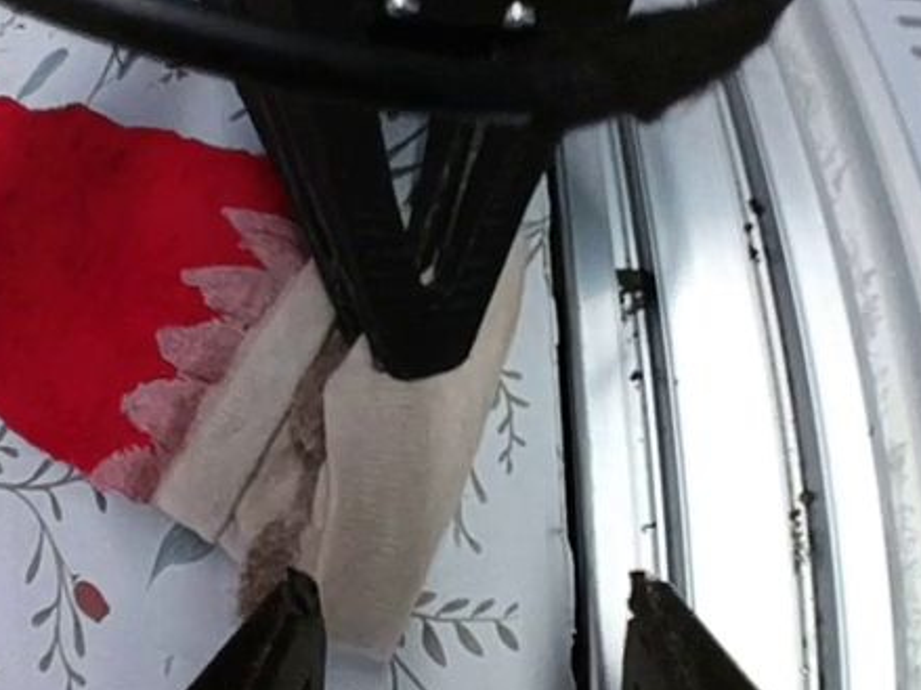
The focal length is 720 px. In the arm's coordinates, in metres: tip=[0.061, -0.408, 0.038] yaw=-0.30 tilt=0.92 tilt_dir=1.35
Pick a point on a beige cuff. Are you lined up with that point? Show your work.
Beige cuff: pixel (359, 493)
Spot straight below the gripper: (488, 609)
Offset right in the picture ≈ -0.021 m
Offset up in the picture ≈ 0.020 m
Picture right, in the arm's axes = (cos(yaw), sin(yaw)) = (cos(-0.30), sin(-0.30)) = (0.955, -0.296)
Picture up, in the arm's axes = (-sin(yaw), cos(yaw)) = (0.296, 0.955)
Move = offset right · picture right + offset up · picture up = -0.021 · (0.955, -0.296) + 0.020 · (0.296, 0.955) = (-0.014, 0.025) m
Target = tip + move = (0.061, -0.408) + (-0.014, 0.025) = (0.047, -0.383) m
Distance to move = √((-0.014)² + 0.025²) = 0.029 m
Lined up (within 0.02 m)? 0.029 ≥ 0.02, so no
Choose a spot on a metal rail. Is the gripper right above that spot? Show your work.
Metal rail: pixel (687, 389)
Spot straight below the gripper: (488, 609)
Offset right in the picture ≈ 0.040 m
Offset up in the picture ≈ 0.042 m
Picture right, in the arm's axes = (cos(yaw), sin(yaw)) = (cos(-0.30), sin(-0.30)) = (0.955, -0.296)
Picture up, in the arm's axes = (-sin(yaw), cos(yaw)) = (0.296, 0.955)
Move = offset right · picture right + offset up · picture up = 0.040 · (0.955, -0.296) + 0.042 · (0.296, 0.955) = (0.051, 0.028) m
Target = tip + move = (0.061, -0.408) + (0.051, 0.028) = (0.112, -0.380) m
Distance to move = √(0.051² + 0.028²) = 0.058 m
Lined up (within 0.02 m)? 0.058 ≥ 0.02, so no
